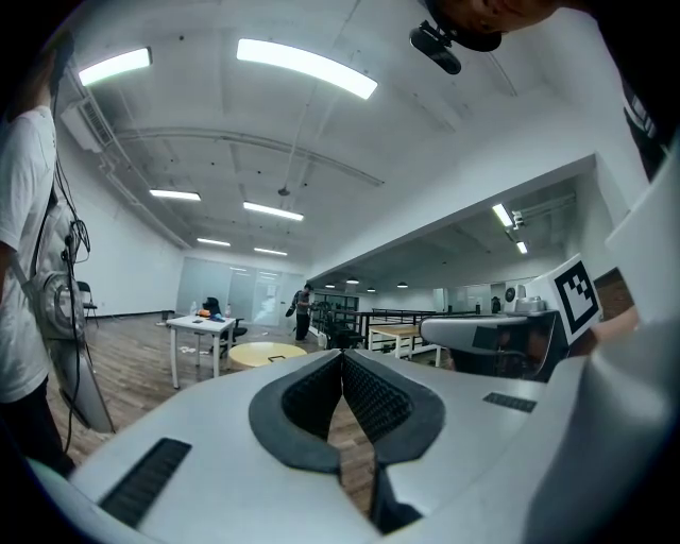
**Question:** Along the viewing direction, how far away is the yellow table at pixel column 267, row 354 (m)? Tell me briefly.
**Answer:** Estimated at 1.11 meters.

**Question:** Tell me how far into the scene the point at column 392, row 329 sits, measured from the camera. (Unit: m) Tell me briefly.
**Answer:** That's 2.75 meters.

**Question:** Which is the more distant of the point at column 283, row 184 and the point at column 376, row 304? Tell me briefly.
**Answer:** The point at column 376, row 304.

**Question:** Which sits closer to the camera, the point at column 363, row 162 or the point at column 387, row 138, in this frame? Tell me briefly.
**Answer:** The point at column 387, row 138 is in front.

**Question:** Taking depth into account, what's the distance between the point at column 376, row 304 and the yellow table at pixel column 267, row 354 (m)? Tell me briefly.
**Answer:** roughly 7.60 meters

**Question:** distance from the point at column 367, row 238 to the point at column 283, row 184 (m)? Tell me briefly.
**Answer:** Somewhere around 2.35 meters.

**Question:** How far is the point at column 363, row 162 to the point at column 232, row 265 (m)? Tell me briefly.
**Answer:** The distance is about 6.37 meters.

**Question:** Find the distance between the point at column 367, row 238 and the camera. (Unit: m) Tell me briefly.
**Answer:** 3.19 meters or so.

